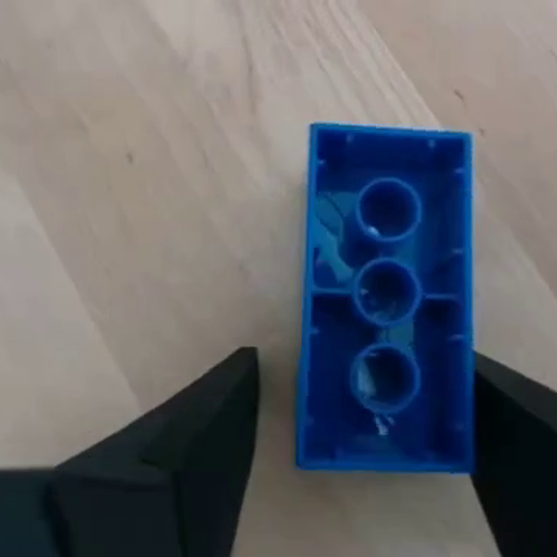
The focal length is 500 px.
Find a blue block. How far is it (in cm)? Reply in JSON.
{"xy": [386, 364], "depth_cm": 9.0}
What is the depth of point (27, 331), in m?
0.105
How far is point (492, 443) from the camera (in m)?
0.084
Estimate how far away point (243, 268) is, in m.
0.110
